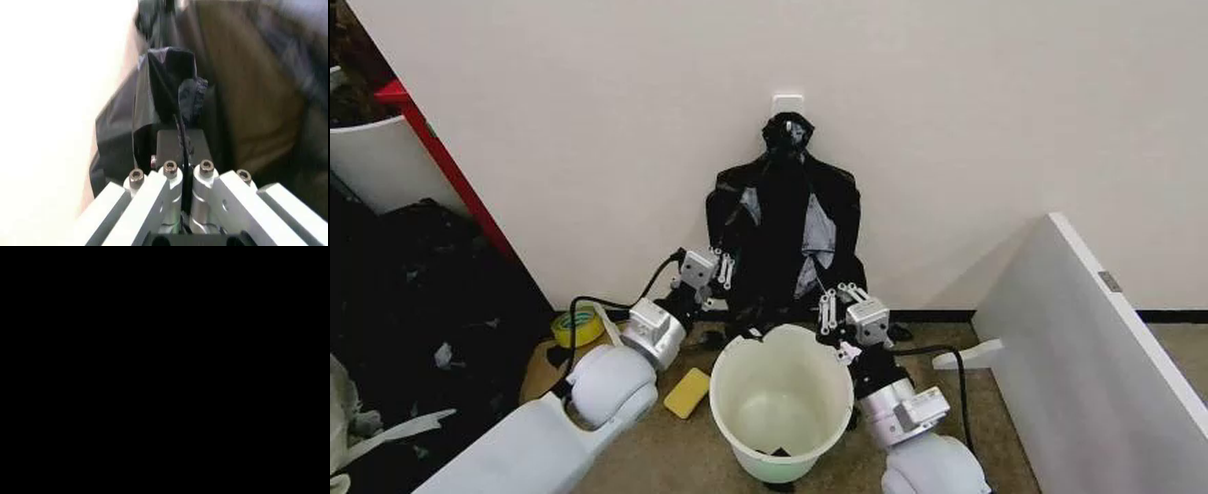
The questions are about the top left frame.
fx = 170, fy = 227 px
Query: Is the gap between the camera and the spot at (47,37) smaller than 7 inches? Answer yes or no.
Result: No.
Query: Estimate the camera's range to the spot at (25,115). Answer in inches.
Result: 8.5
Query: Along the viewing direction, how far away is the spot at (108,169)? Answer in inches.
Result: 10.1
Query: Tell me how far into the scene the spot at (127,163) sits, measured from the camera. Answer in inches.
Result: 9.9
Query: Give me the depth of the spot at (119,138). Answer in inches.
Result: 9.9
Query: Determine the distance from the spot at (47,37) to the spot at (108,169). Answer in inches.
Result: 6.2
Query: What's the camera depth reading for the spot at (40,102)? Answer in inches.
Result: 8.7
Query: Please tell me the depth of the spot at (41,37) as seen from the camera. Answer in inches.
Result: 8.3
